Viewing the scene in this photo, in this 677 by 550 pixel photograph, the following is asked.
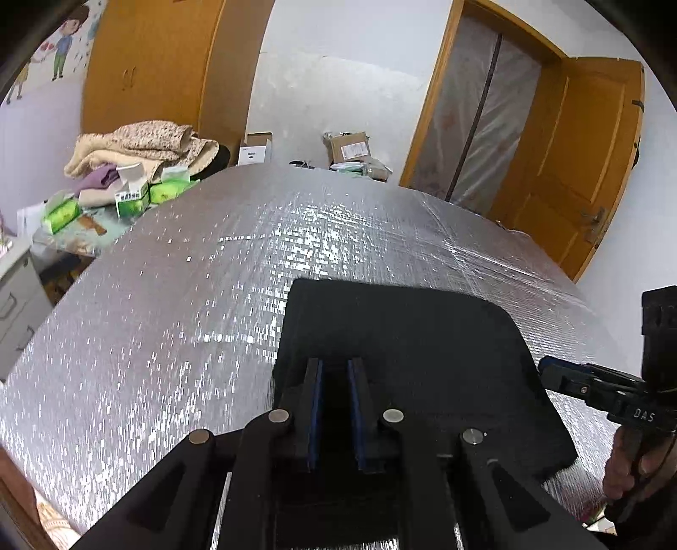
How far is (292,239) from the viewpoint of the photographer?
304 mm

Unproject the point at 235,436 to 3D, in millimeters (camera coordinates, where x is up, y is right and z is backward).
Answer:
(-45, -32, -70)

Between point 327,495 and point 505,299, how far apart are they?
0.339 metres

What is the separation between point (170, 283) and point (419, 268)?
11.18 inches

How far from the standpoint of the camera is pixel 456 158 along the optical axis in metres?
1.489

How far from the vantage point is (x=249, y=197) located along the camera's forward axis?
0.382m

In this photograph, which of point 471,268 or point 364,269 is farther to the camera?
point 471,268

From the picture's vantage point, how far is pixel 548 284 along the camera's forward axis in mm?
417

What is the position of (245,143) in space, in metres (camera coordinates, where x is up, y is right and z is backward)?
(0.878, -0.513, -1.232)

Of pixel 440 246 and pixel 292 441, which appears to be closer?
pixel 292 441

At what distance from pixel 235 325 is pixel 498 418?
0.672 feet

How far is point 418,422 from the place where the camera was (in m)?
0.073

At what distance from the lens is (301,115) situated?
118.2 centimetres

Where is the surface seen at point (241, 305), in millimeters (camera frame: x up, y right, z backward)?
(-7, -79, -210)

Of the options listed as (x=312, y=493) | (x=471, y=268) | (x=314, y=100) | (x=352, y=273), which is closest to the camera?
(x=312, y=493)

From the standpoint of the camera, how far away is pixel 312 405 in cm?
8.4

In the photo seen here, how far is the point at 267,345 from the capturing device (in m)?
0.186

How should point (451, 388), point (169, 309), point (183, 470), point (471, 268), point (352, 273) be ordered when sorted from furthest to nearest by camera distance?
point (471, 268) > point (352, 273) > point (169, 309) > point (451, 388) > point (183, 470)

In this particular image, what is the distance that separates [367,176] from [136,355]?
1.237m

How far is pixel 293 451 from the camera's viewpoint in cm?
6.4

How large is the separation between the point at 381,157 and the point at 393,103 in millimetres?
340

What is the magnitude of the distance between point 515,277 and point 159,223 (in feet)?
1.868

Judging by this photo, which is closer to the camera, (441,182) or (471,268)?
(471,268)
